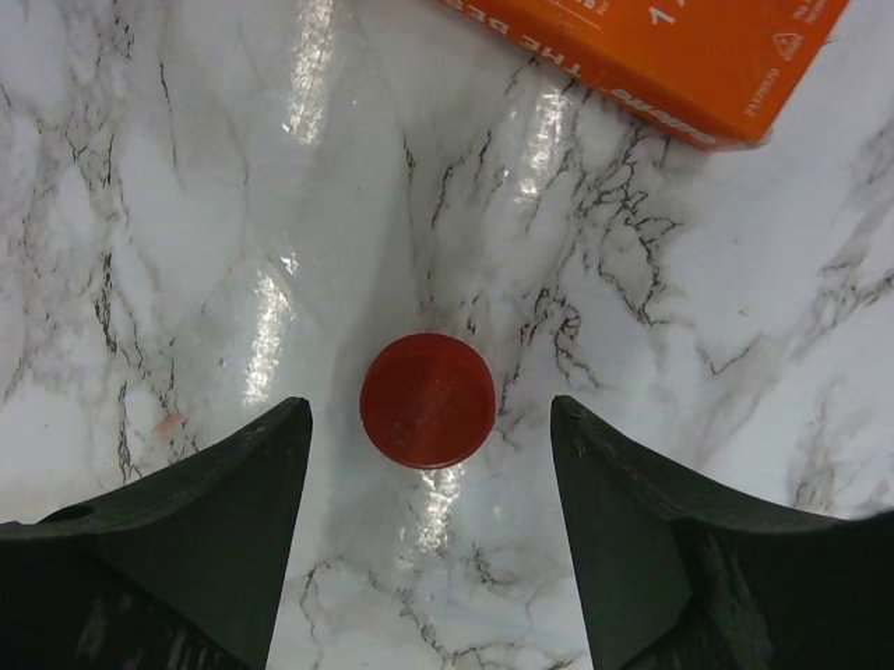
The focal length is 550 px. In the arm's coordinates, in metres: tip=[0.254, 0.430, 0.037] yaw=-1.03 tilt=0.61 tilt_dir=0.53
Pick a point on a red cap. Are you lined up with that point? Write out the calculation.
Red cap: pixel (426, 397)
Where the gripper would land, going straight down: (429, 398)
Offset right in the picture ≈ -0.001 m
Offset up in the picture ≈ 0.001 m
Picture right, in the arm's axes = (cos(yaw), sin(yaw)) = (cos(-1.03), sin(-1.03)) = (0.515, -0.857)
Picture up, in the arm's axes = (-sin(yaw), cos(yaw)) = (0.857, 0.515)
Move = offset right × picture right + offset up × picture up = -0.001 × (0.515, -0.857) + 0.001 × (0.857, 0.515) = (0.000, 0.001) m
New position = tip + move = (0.254, 0.430) + (0.000, 0.001) = (0.254, 0.431) m
Distance to move = √(0.000² + 0.001²) = 0.001 m
Lined up (within 0.02 m)? 0.001 < 0.02, so yes
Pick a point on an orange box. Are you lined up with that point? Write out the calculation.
Orange box: pixel (708, 69)
Where the gripper would land, going straight down: (429, 398)
Offset right in the picture ≈ 0.064 m
Offset up in the picture ≈ 0.083 m
Picture right, in the arm's axes = (cos(yaw), sin(yaw)) = (cos(-1.03), sin(-1.03)) = (0.515, -0.857)
Picture up, in the arm's axes = (-sin(yaw), cos(yaw)) = (0.857, 0.515)
Move = offset right × picture right + offset up × picture up = 0.064 × (0.515, -0.857) + 0.083 × (0.857, 0.515) = (0.104, -0.012) m
New position = tip + move = (0.254, 0.430) + (0.104, -0.012) = (0.358, 0.418) m
Distance to move = √(0.104² + (-0.012)²) = 0.105 m
Lined up (within 0.02 m)? 0.105 ≥ 0.02, so no
